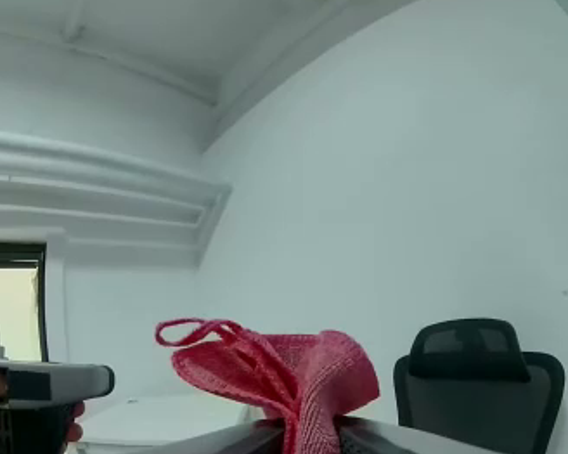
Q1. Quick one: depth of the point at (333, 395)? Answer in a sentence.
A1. I'd say 82 millimetres.

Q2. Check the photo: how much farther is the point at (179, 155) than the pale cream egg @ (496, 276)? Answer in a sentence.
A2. I can't find the pale cream egg in this picture.

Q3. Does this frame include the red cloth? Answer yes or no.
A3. Yes.

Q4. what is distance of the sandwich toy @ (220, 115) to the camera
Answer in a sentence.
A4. I can't spot any sandwich toy.

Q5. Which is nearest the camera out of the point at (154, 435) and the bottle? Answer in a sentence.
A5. No bottle in view, so I can't say.

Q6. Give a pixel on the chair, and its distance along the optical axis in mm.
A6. (478, 383), 539 millimetres

